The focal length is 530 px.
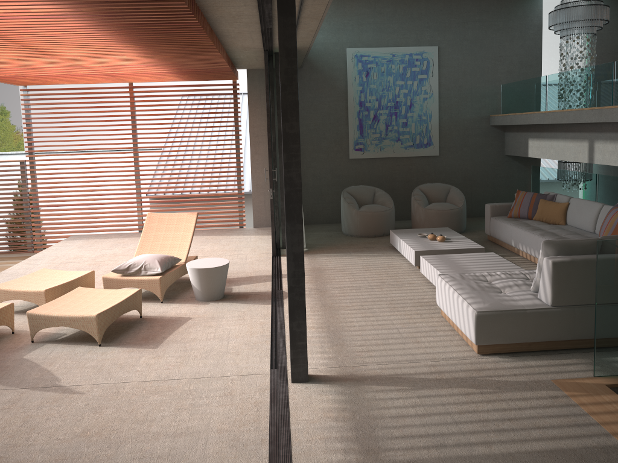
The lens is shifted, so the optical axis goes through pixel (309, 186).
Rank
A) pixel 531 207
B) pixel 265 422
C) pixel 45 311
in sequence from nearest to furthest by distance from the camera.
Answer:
pixel 265 422
pixel 45 311
pixel 531 207

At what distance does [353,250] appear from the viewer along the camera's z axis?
790 centimetres

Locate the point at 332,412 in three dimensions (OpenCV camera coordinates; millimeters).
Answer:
(148, 1439, 3402)

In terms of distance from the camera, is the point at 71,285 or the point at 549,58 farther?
the point at 549,58

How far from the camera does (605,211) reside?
6.51 metres

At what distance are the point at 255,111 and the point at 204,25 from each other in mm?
4901

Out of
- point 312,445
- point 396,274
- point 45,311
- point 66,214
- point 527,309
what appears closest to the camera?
point 312,445

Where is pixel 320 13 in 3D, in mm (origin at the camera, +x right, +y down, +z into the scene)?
(112, -1733, 5329)

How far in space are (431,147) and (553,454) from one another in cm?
767

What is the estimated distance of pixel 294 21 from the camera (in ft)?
11.6

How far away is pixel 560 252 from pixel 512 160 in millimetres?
6512

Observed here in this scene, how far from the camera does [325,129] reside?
32.9ft

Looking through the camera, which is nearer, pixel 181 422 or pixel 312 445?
pixel 312 445

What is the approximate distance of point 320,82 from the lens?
32.6ft

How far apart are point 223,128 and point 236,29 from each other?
33.4 ft

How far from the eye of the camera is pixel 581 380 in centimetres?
371

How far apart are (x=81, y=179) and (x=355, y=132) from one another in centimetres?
1027

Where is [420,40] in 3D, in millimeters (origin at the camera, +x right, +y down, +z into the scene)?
(2095, -2748, 9981)

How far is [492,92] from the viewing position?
10.2 metres

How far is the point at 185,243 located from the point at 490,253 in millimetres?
3691

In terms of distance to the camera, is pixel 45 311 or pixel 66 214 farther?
pixel 66 214

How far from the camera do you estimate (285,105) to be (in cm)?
360

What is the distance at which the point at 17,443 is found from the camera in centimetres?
320
